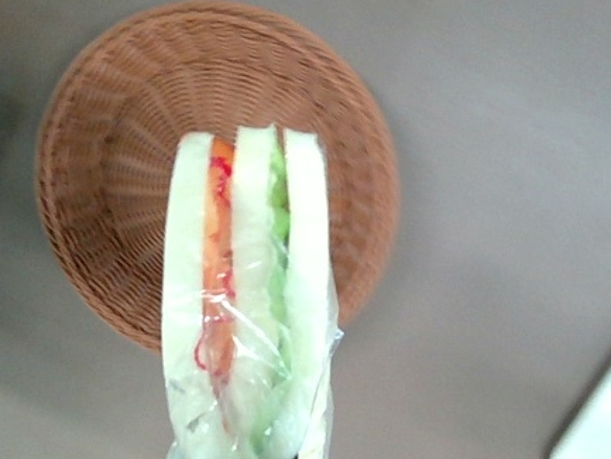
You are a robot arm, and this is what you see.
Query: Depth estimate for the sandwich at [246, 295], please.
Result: 13.1 centimetres
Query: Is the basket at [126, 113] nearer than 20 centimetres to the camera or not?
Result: No
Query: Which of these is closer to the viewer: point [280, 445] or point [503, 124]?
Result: Point [280, 445]
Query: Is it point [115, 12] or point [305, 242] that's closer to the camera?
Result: Point [305, 242]
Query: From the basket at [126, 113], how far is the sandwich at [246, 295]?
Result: 39.4 centimetres
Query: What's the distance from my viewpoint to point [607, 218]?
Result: 47.7 centimetres
